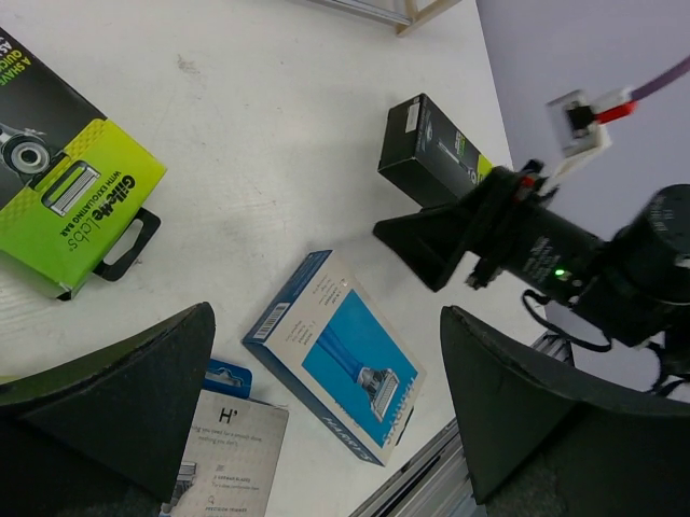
From the tips of the fingers, how far is it to the bright blue pack at (321, 336) in cm? Answer in JSON. Answer: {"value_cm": 22.9}
Need the left-right offset of the green box at (78, 180) wrt the fingertips. Measure in cm. Answer in JSON. Count right as positive. Answer: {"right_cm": -14.8}
Tell me the along-axis distance from the gripper's tips to the green box at (78, 180). Measure in cm. Answer in JSON. Answer: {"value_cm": 10.5}
